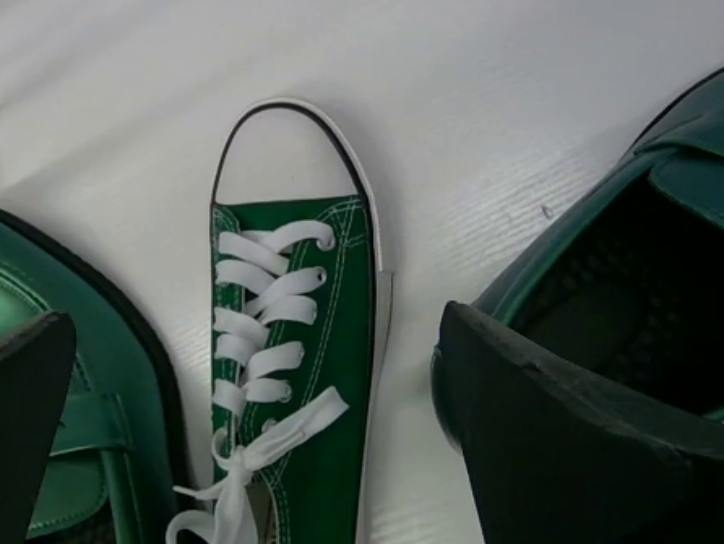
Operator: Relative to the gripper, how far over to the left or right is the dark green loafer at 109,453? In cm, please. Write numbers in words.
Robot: left seven centimetres
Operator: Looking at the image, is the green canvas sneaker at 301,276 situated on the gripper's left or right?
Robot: right
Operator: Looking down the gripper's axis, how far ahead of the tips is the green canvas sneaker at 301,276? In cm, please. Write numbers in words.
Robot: nine centimetres
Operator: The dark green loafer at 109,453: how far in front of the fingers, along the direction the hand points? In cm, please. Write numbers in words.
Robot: three centimetres
